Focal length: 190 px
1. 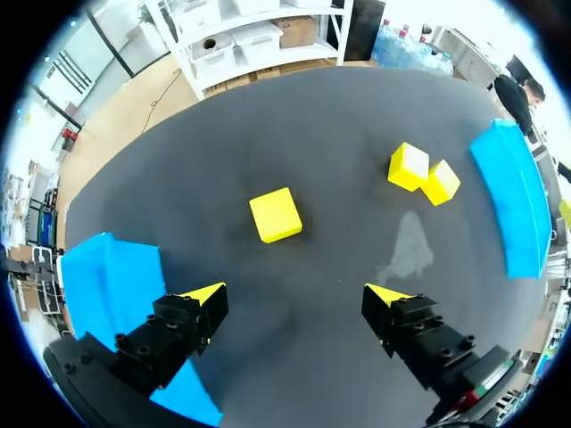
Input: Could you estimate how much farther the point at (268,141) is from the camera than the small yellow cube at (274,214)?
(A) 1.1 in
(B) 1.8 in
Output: B
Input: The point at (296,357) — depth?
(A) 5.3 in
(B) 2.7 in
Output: A
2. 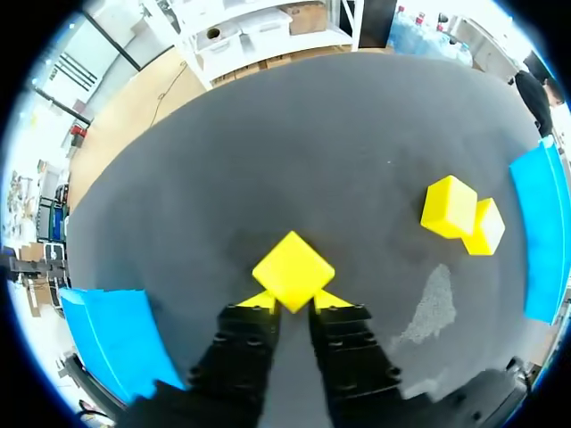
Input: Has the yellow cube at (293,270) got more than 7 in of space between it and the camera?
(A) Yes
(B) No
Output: B
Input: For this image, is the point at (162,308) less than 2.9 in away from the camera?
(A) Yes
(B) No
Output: B
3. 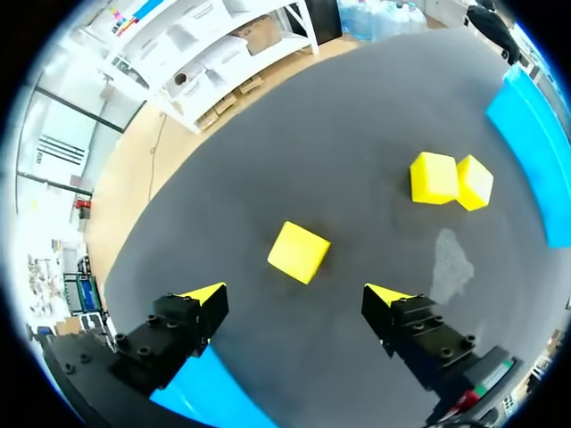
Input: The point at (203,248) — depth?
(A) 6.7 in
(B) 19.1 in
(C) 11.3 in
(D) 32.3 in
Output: A
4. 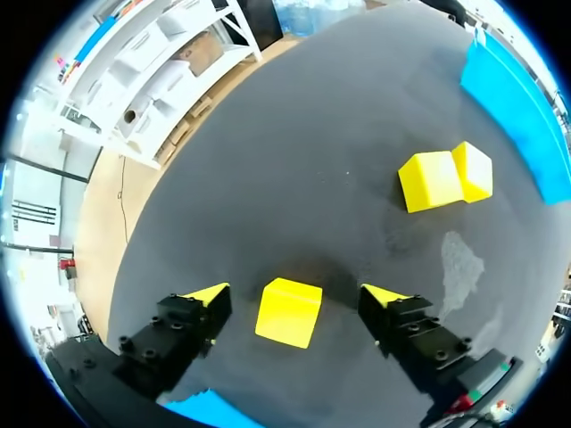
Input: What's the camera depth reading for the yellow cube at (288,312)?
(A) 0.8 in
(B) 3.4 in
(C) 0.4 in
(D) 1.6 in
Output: B
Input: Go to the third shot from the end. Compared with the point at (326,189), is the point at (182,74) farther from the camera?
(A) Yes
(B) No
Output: A
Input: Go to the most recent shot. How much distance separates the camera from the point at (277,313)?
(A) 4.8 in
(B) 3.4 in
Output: B
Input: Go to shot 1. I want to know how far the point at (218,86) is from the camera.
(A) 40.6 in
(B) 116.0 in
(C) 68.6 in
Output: A
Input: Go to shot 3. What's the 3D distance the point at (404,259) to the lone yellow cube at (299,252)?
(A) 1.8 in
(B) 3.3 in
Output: B
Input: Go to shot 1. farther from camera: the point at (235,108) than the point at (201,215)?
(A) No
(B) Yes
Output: B
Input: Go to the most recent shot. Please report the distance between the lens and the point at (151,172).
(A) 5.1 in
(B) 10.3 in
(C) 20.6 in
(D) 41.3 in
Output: D
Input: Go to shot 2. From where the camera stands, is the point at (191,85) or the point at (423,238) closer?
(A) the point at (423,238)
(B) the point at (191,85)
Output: A
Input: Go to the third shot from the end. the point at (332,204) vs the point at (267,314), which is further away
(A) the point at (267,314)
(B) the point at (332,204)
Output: B
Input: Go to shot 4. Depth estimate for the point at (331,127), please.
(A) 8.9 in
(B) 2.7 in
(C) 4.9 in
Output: C
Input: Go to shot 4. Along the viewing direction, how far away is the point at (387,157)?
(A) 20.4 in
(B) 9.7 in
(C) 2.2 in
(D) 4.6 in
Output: D
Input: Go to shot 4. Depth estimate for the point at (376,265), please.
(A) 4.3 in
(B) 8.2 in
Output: A
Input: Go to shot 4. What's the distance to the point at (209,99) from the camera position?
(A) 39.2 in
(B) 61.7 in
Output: A
